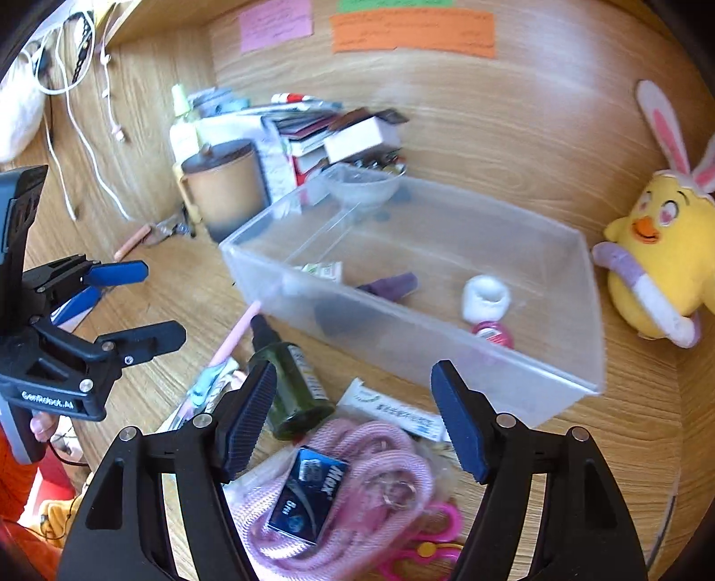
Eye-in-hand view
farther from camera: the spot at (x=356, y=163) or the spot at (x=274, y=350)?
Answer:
the spot at (x=356, y=163)
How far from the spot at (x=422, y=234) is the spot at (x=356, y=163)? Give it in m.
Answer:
0.124 m
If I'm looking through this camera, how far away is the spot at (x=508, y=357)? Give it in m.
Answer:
0.111 m
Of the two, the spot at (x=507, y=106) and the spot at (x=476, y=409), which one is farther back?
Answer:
the spot at (x=507, y=106)
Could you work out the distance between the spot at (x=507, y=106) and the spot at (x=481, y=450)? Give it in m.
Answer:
0.337 m
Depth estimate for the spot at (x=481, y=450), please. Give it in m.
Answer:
0.062 m
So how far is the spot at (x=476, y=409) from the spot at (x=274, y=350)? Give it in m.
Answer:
0.125 m
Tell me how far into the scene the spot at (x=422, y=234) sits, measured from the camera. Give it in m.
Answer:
0.277 m
